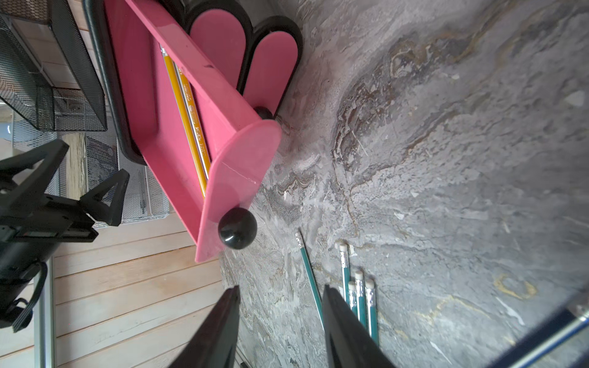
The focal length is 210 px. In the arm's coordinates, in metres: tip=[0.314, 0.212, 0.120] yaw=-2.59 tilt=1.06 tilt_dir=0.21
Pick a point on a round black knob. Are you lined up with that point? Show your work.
Round black knob: at (237, 228)
Where the gripper would land if it went straight down: (412, 243)
Gap right in the picture ≈ -0.067 m
Gap up in the picture ≈ 0.009 m
Picture right, in the arm's axes = (cos(yaw), sin(yaw)) = (cos(-2.59), sin(-2.59)) = (-0.852, -0.524)
Picture up, in the arm's axes = (-sin(yaw), cos(yaw)) = (0.524, -0.852)
Move = gap right × picture right + gap up × picture up = -0.067 × (-0.852, -0.524) + 0.009 × (0.524, -0.852) = (0.062, 0.027) m
Goal = tip + move = (0.314, 0.212) + (0.062, 0.027) = (0.376, 0.239) m
Length of the move = √(0.062² + 0.027²) = 0.068 m
Lined up (within 0.02 m)? 0.068 ≥ 0.02, so no
